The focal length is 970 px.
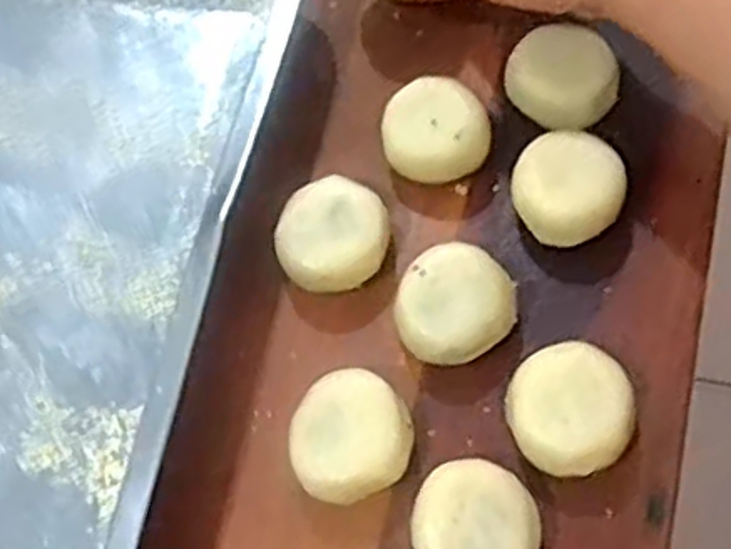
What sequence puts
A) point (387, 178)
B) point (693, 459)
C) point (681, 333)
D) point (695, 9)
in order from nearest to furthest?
1. point (695, 9)
2. point (681, 333)
3. point (387, 178)
4. point (693, 459)

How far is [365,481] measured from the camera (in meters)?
0.413

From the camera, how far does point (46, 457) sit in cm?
44.9

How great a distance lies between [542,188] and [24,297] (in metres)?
0.259

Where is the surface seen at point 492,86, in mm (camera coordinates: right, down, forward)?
(67, -100, 512)

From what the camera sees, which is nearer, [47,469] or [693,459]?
[47,469]

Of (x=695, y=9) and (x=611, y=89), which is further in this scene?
(x=611, y=89)

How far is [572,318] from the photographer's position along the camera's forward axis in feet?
1.490

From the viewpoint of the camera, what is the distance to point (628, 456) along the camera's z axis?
1.380ft

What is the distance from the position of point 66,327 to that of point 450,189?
0.658 ft

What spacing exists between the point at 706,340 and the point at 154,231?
0.785m

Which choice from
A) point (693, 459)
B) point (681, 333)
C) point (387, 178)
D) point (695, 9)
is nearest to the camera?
point (695, 9)

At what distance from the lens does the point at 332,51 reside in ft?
1.747

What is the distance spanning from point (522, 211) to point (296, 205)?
0.109m

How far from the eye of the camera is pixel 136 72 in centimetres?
53.1

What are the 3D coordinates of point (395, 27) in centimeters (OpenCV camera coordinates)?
(1.6, -13.4, 52.7)

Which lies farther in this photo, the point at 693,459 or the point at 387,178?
the point at 693,459

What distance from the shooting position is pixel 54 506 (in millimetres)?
439

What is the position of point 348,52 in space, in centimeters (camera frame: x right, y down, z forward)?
(-0.9, -12.1, 52.9)

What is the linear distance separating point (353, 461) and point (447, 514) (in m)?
0.047

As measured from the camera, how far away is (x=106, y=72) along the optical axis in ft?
1.751

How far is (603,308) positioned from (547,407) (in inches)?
2.63

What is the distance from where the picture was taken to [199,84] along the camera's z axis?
522mm
